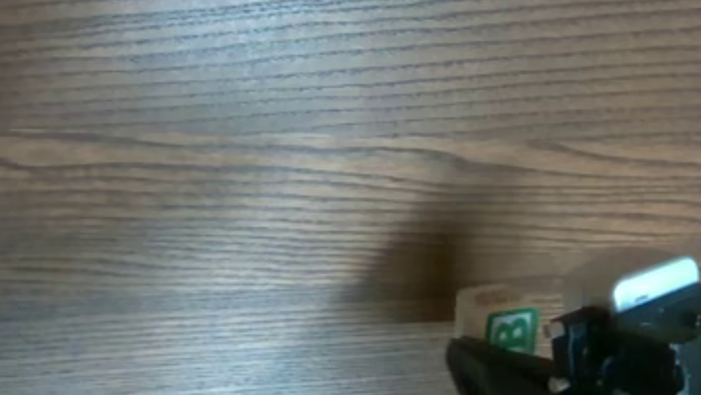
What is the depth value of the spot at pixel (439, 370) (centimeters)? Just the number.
34.0
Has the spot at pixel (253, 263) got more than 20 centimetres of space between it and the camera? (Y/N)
Y.
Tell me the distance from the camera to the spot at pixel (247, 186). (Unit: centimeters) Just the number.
28.1
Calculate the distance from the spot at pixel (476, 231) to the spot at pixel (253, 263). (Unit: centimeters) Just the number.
11.5
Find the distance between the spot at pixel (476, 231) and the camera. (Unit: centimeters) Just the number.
32.6
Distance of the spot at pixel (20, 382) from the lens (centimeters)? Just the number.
26.9
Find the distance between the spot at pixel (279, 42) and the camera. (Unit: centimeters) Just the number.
27.0
